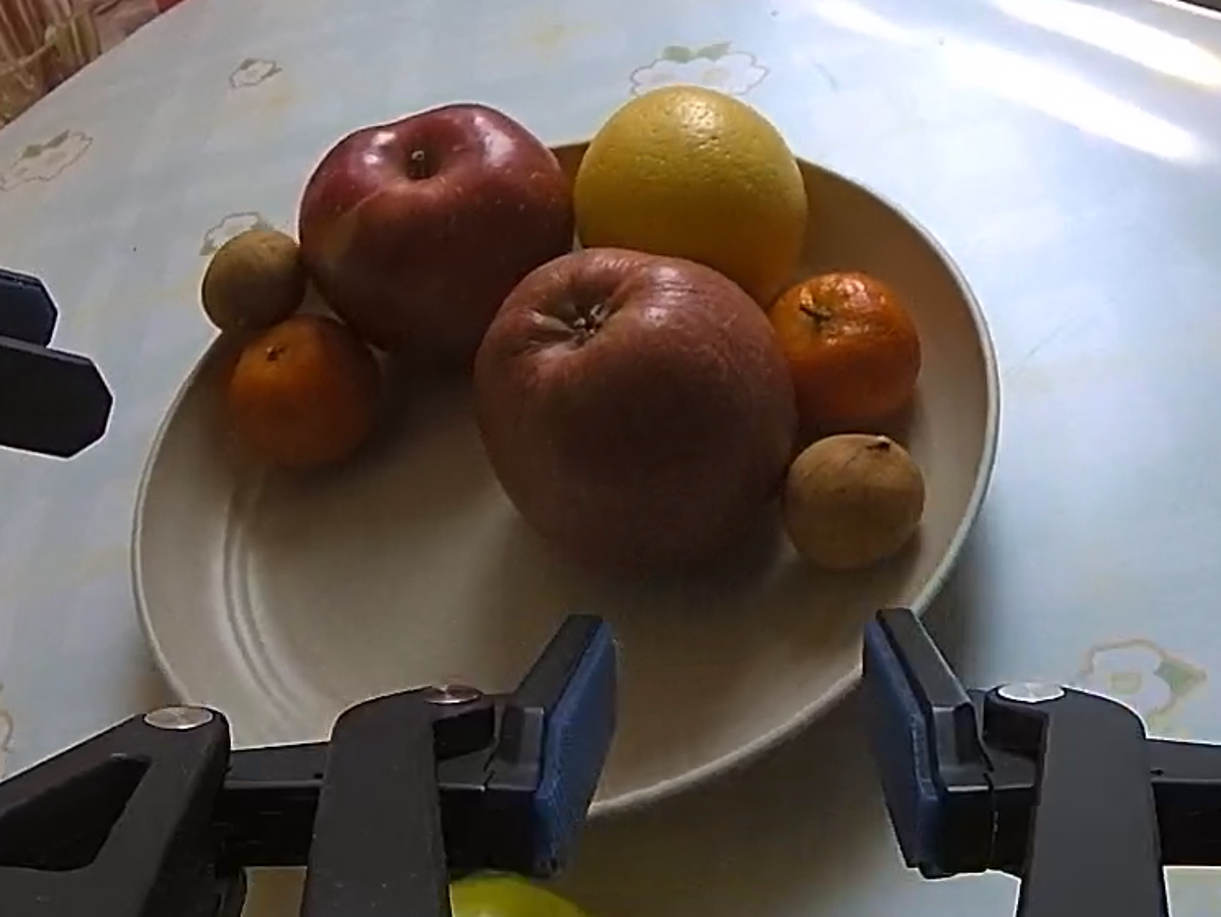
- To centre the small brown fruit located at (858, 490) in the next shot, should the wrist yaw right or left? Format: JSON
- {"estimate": "right"}
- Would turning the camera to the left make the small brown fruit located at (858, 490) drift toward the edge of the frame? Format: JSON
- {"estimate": "yes"}
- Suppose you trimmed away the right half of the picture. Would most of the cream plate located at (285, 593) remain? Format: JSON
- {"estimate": "yes"}
